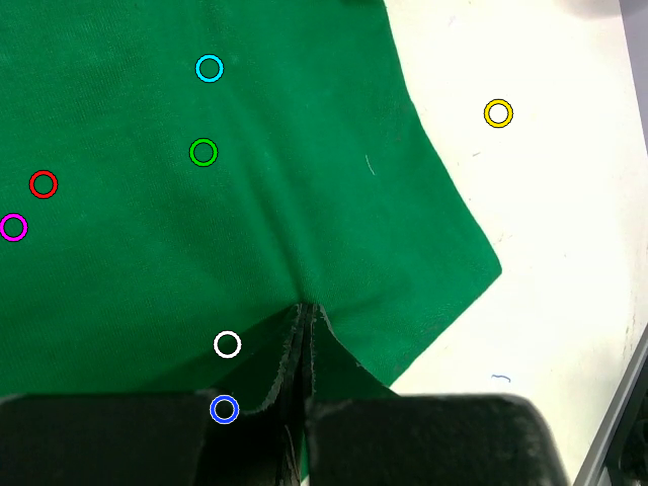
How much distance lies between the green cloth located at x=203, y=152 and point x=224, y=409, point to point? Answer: 10.7 cm
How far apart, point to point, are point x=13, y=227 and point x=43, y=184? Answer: 1.3 cm
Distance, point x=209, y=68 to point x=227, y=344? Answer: 9.5 cm
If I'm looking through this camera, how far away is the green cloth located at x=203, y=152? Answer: 13.0 cm
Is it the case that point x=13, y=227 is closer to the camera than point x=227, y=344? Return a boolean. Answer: true
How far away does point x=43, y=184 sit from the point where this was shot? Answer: 10.6 cm
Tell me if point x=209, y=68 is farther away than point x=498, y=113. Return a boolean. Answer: false
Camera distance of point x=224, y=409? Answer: 3.9 cm
